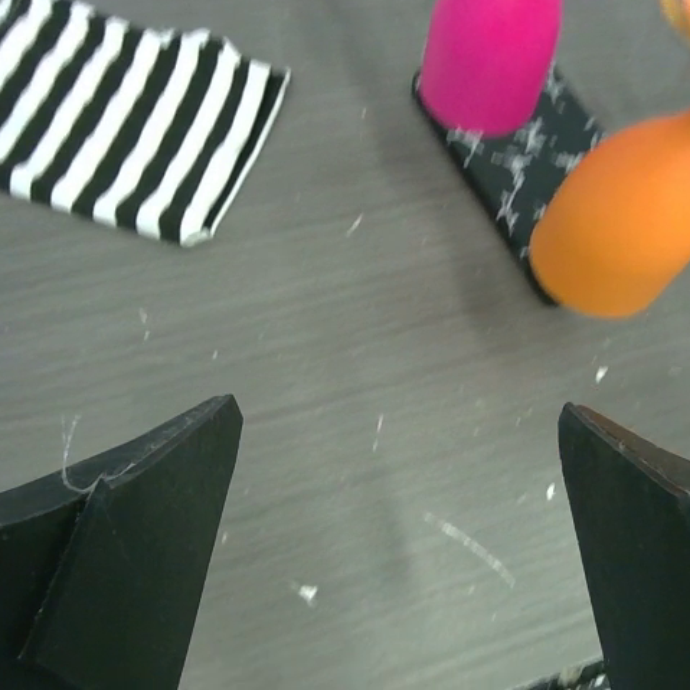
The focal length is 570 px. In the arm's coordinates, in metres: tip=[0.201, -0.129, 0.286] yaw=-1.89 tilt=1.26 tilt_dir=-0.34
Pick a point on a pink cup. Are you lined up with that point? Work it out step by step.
Pink cup: pixel (487, 59)
Spot straight below the gripper: (370, 511)
Offset right in the image ≈ 0.054 m
Offset up in the image ≈ 0.232 m
Image right, in the arm's axes = (cos(yaw), sin(yaw)) = (cos(-1.89), sin(-1.89)) = (-0.314, -0.949)
Image up, in the arm's axes = (-sin(yaw), cos(yaw)) = (0.949, -0.314)
Move = offset right × image right + offset up × image up = 0.054 × (-0.314, -0.949) + 0.232 × (0.949, -0.314) = (0.203, -0.124) m
New position = tip + move = (0.201, -0.129) + (0.203, -0.124) = (0.404, -0.253) m
Length of the move = √(0.203² + (-0.124)²) = 0.238 m
Lined up (within 0.02 m)? 0.238 ≥ 0.02, so no
